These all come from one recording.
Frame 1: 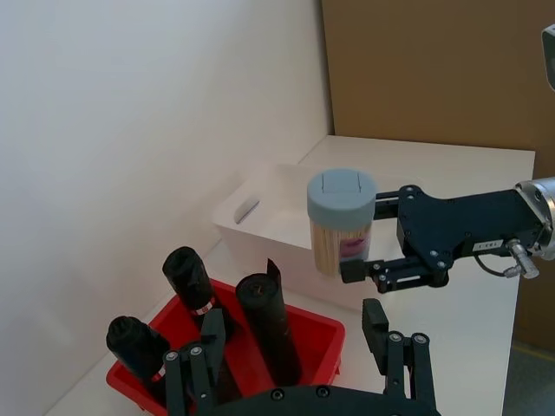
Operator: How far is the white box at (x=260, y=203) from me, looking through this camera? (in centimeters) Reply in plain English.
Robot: Somewhere near 64.6 centimetres.
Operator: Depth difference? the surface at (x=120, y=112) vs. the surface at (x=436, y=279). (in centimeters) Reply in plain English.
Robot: The gap is 21.7 centimetres.
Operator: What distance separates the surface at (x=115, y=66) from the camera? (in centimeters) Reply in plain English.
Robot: Depth: 44.1 centimetres.
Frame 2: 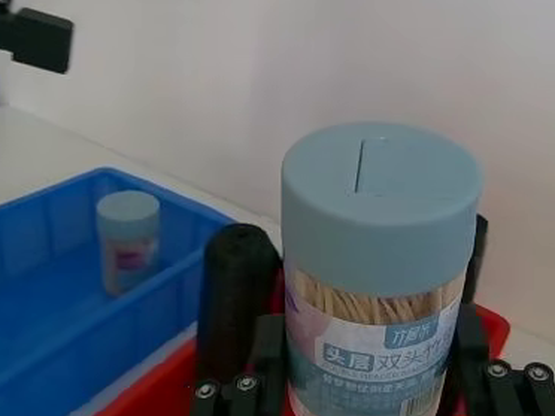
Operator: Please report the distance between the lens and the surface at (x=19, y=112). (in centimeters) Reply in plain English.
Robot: Around 84.7 centimetres.
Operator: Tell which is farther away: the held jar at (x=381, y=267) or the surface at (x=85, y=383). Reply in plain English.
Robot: The surface at (x=85, y=383), by depth.
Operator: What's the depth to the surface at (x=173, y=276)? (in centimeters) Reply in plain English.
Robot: Close to 45.1 centimetres.
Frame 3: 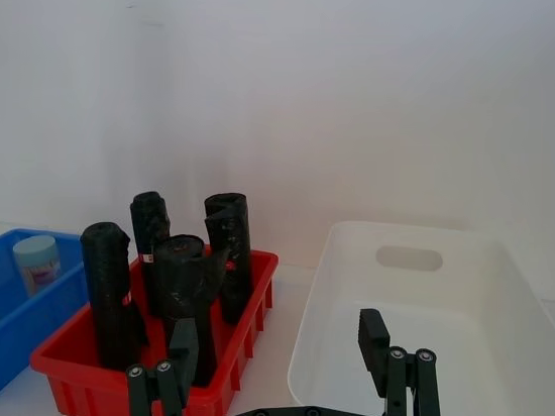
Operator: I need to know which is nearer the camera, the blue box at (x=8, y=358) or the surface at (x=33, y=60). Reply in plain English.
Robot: The blue box at (x=8, y=358) is closest.
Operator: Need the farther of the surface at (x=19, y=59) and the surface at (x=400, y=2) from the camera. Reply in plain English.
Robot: The surface at (x=19, y=59), I'd say.
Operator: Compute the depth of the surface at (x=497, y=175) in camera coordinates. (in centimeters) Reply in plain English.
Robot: The depth is 49.1 centimetres.
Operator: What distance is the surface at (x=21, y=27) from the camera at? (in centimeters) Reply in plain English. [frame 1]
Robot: I'd estimate 35.1 centimetres.
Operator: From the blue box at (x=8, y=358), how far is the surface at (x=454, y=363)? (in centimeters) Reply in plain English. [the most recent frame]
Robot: I'd say 46.3 centimetres.
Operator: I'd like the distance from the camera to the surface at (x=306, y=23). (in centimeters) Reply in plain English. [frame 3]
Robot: I'd say 47.3 centimetres.
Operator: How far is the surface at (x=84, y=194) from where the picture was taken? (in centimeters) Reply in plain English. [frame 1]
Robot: The camera is 43.6 centimetres from the surface at (x=84, y=194).
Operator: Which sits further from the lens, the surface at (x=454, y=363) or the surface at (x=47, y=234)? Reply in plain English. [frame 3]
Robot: Probably the surface at (x=47, y=234).
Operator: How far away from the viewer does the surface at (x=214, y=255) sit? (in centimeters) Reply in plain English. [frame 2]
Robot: It's roughly 31.4 centimetres from the lens.
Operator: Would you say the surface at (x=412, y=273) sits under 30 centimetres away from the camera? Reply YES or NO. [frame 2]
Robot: YES
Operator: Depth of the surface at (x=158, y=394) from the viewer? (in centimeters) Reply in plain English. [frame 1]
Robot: The depth is 37.5 centimetres.
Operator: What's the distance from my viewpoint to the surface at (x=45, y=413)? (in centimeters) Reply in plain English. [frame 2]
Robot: About 40.1 centimetres.
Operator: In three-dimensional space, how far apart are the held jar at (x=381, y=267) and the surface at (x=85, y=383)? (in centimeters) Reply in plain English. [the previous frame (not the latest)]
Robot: It comes to 35.1 centimetres.
